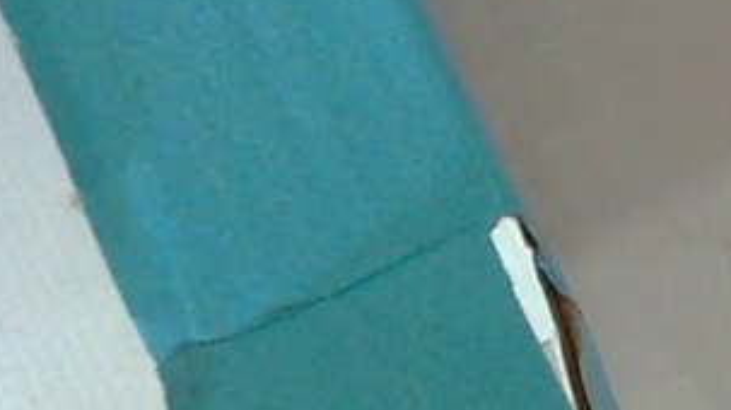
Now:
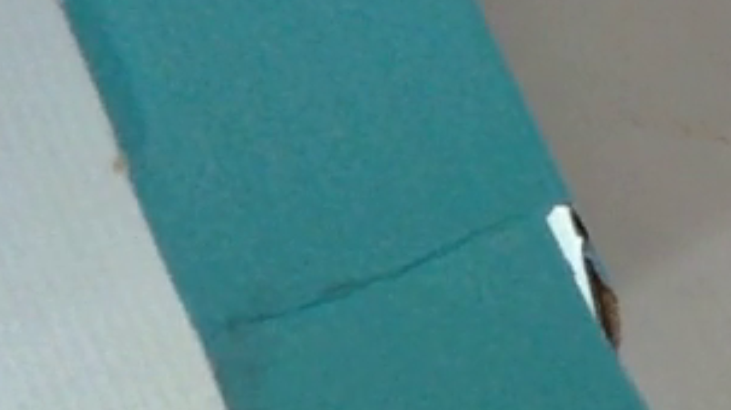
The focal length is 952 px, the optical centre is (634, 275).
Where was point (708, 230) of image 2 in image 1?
out of view
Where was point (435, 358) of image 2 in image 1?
moved
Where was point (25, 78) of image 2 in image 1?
hidden
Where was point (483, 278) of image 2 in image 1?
moved
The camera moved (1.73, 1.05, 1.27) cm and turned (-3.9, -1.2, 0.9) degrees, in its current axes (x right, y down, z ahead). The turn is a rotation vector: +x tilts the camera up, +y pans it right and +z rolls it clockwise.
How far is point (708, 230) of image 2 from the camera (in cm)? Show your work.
In image 1: out of view, so can't triangulate
Depth by eye ≈ 22.8 cm
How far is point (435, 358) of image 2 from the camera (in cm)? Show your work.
In image 1: it moved, so can't triangulate
Depth by eye ≈ 6.1 cm
